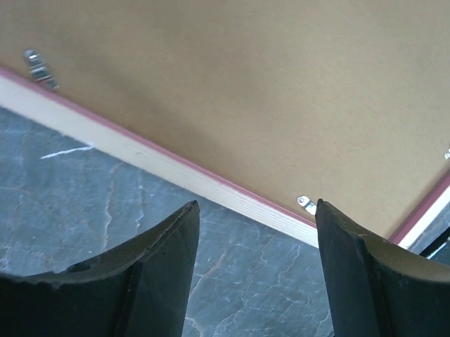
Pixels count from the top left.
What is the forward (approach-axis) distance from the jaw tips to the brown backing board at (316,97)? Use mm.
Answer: Approx. 92 millimeters.
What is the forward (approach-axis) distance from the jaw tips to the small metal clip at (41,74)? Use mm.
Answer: Approx. 66 millimeters.
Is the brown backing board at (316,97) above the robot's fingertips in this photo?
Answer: Yes.
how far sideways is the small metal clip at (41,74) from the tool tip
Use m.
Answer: Probably 0.119 meters to the left.
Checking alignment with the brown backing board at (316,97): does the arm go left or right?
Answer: Going by the photo, right.
